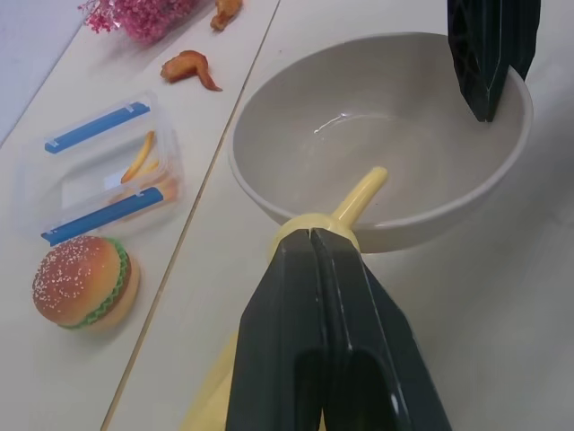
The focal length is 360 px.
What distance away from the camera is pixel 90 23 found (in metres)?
0.59

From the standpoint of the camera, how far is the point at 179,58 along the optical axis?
49.6 centimetres

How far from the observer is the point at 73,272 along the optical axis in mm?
309

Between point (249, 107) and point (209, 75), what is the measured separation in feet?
1.08

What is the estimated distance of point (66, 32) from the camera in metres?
0.62

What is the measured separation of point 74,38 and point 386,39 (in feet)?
2.17

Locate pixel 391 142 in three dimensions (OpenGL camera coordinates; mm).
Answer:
(63, 45, -209)

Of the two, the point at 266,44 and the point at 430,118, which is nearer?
the point at 430,118

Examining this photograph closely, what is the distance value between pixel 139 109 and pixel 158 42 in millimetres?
198

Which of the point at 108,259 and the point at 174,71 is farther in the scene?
the point at 174,71

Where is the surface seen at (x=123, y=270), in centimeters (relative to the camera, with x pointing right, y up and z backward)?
(-15.2, -5.0, -33.1)

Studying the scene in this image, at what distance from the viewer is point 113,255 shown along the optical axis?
1.091 ft

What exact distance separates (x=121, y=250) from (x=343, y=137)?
249mm

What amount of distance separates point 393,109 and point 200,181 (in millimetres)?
247

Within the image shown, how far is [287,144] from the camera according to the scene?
0.706ft

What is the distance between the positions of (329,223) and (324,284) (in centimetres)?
4.2

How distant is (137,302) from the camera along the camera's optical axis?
13.88 inches

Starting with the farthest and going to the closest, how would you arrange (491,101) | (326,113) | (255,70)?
(255,70), (326,113), (491,101)

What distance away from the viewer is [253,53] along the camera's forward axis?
1.608 ft

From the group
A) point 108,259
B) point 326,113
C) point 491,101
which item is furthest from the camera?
point 108,259

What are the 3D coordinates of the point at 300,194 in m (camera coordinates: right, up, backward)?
(0.008, 0.013, -0.199)

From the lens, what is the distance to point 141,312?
34.8 cm

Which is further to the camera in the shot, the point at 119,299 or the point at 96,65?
the point at 96,65
